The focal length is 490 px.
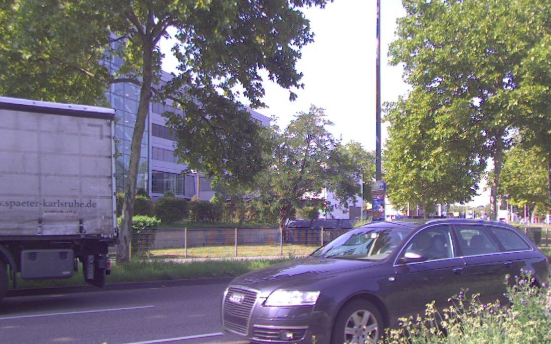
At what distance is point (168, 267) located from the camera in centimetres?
1283

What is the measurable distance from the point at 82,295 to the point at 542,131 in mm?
21423

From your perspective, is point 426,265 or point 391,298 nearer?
point 391,298

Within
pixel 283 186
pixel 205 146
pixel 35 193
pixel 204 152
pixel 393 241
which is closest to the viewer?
pixel 393 241

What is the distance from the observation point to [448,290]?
393 cm

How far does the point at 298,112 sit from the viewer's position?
32635 millimetres

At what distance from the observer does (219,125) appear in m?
16.9

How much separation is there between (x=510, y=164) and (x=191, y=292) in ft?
130

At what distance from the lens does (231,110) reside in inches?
630

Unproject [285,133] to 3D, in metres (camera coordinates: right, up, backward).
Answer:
(0.65, 2.43, -33.55)

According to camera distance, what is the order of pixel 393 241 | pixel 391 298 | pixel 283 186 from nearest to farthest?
pixel 391 298, pixel 393 241, pixel 283 186

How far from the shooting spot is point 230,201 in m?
34.5

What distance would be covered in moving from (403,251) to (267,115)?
2733cm

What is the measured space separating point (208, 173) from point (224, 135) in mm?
3393

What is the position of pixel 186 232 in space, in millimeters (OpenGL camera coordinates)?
(-5979, -3858, -32837)

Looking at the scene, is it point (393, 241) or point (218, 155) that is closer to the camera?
point (393, 241)

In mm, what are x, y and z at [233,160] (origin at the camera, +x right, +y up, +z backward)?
(-1362, 345, -15980)

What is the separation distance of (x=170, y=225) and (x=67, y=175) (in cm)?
2358

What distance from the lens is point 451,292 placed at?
395 centimetres

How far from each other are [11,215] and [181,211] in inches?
1031

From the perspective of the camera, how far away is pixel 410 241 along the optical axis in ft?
23.4

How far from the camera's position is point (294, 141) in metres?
32.0

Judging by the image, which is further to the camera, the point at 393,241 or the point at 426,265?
the point at 393,241
